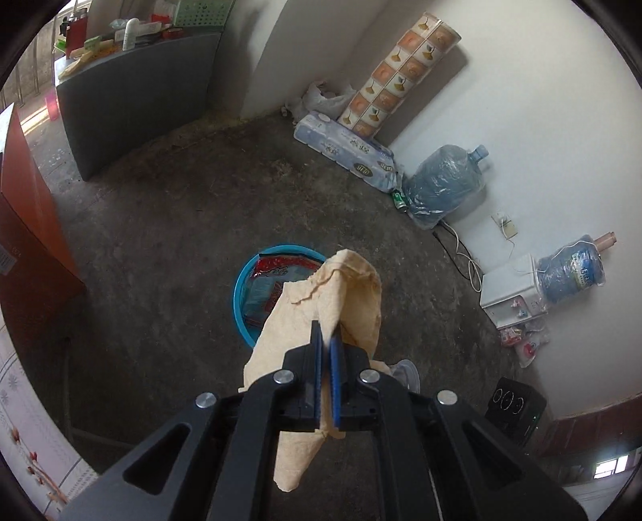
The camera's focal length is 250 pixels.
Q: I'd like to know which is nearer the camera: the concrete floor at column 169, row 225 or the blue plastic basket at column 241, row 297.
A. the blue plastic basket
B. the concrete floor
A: A.
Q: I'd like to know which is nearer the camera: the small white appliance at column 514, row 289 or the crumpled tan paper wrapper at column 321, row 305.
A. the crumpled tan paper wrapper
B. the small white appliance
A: A.
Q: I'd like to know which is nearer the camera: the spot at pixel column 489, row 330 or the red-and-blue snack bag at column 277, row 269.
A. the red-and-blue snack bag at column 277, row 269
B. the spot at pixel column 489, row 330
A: A.
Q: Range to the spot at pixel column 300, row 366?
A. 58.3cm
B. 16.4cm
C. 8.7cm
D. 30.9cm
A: C.
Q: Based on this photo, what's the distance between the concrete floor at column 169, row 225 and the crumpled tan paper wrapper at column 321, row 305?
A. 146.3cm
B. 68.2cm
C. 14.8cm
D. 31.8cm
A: B.
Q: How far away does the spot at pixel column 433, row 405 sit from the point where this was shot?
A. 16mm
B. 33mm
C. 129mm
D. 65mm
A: D.
